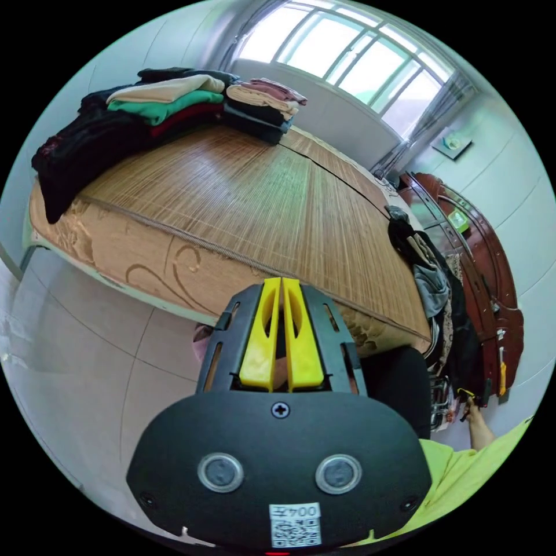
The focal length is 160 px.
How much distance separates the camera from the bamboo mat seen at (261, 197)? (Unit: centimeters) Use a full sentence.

The range from the camera to the bamboo mat seen at (261, 197) is 44.3 cm.

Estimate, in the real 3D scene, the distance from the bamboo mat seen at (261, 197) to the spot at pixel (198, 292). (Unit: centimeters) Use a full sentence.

The straight-line distance between the bamboo mat seen at (261, 197) and the spot at pixel (198, 292) is 32.1 cm.

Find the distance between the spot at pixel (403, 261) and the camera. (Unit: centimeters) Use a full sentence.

Looking through the camera, the spot at pixel (403, 261) is about 76.5 cm away.

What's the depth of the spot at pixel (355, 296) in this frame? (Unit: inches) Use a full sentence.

The z-distance from the camera to the spot at pixel (355, 296) is 16.4 in.

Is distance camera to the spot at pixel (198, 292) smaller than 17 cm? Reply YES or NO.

NO.

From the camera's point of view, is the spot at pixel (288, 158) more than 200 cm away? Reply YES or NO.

NO.

